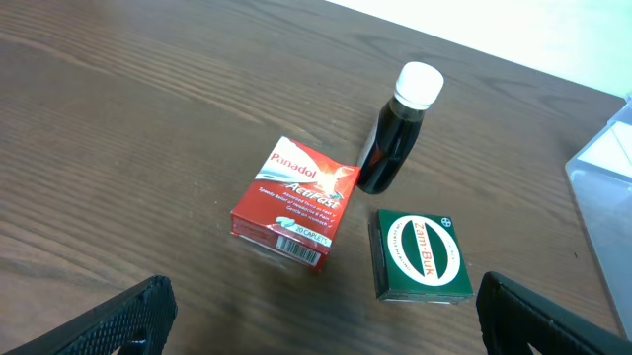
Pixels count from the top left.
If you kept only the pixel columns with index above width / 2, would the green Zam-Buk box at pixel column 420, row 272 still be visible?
Yes.
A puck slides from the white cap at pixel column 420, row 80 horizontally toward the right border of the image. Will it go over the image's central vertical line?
No.
